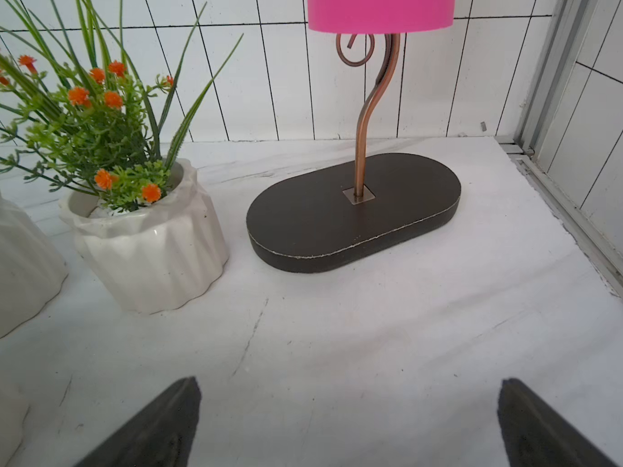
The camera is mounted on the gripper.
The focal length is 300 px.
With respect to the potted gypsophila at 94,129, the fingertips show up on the right side of the frame.
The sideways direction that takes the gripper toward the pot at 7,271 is left.
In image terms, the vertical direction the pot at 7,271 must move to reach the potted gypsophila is up.
